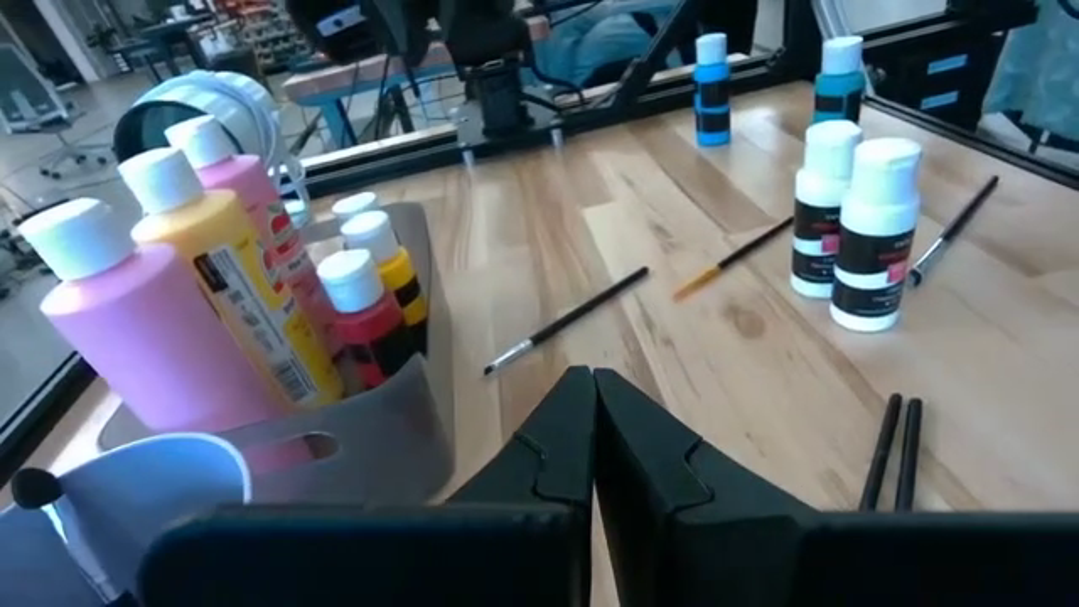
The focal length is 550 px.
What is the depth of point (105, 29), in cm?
434.7
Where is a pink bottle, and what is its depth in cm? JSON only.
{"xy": [128, 311], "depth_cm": 20.3}
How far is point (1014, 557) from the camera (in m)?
0.04
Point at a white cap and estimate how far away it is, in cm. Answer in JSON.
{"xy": [76, 233], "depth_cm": 19.4}
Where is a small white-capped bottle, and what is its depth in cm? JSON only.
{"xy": [882, 203], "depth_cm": 25.6}
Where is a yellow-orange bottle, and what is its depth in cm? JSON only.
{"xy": [196, 220], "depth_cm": 24.9}
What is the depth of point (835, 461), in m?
0.24
